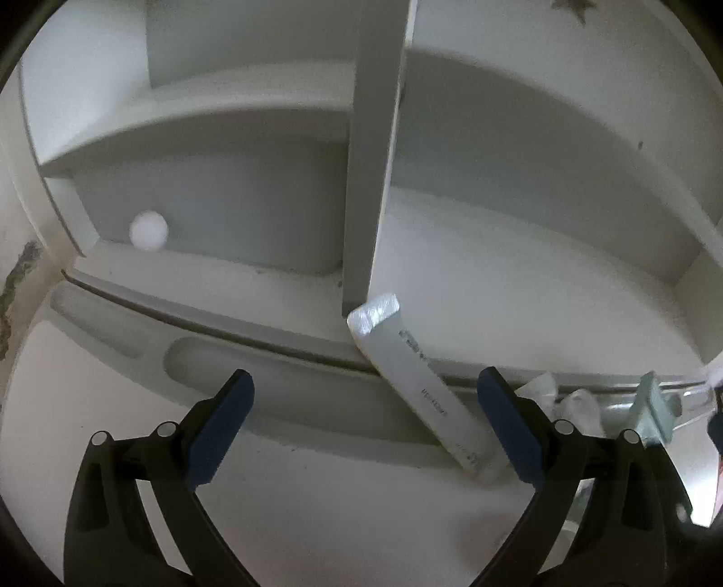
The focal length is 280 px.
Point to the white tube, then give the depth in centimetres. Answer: (420, 389), 10cm
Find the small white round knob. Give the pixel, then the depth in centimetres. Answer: (148, 230), 12cm
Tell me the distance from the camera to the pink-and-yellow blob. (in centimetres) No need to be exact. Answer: no pink-and-yellow blob visible
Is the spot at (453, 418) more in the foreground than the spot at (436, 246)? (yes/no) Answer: yes
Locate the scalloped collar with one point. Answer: not in the image
